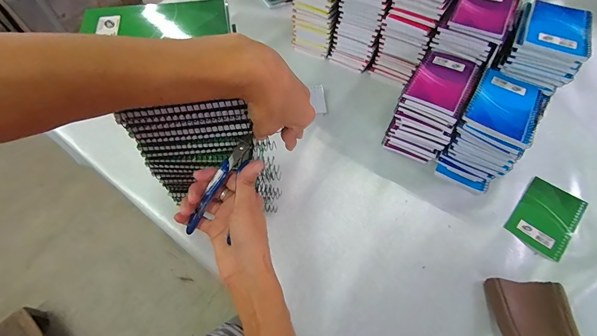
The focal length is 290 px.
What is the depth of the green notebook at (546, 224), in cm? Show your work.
Edges: (561, 189), (531, 247)
Actual size: about 10.3 cm
Size in pixels = sqrt((561 - 531)^2 + (247 - 189)^2) = 65 px
Depth = focal length * actual size / size in pixels = 290 * 10.3 / 65 = 46.0 cm
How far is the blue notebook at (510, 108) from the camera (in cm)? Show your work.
Edges: (473, 93), (538, 121)
Actual size: about 10.7 cm
Size in pixels = sqrt((538 - 473)^2 + (121 - 93)^2) = 71 px
Depth = focal length * actual size / size in pixels = 290 * 10.7 / 71 = 43.7 cm
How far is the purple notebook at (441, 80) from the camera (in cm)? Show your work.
Edges: (416, 70), (470, 94)
Actual size: about 9.6 cm
Size in pixels = sqrt((470 - 416)^2 + (94 - 70)^2) = 59 px
Depth = focal length * actual size / size in pixels = 290 * 9.6 / 59 = 47.2 cm
